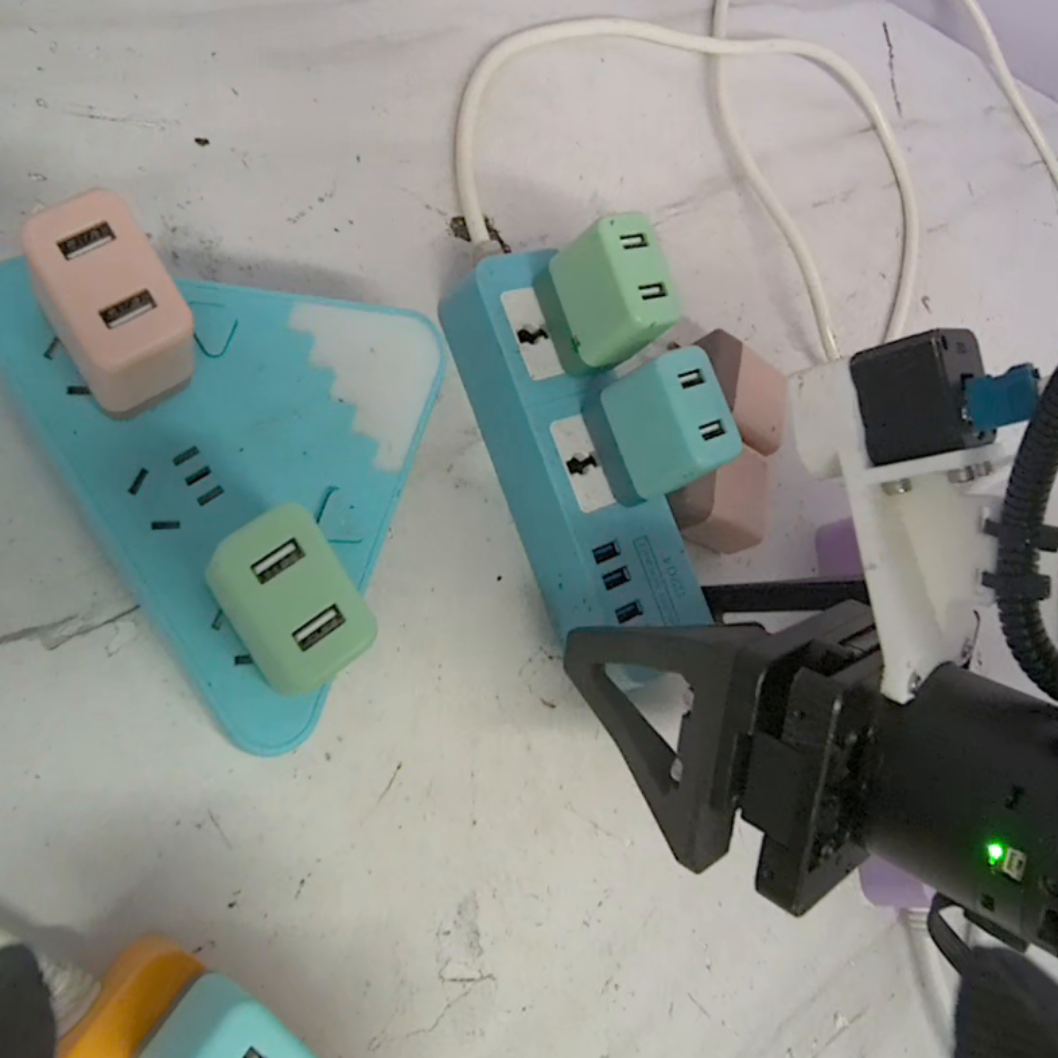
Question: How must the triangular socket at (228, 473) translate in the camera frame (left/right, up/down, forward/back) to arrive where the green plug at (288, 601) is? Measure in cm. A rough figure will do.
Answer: right by 3, down by 3, back by 4

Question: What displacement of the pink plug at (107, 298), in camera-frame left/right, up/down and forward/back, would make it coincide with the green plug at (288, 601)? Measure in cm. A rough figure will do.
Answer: right by 4, down by 7, forward by 0

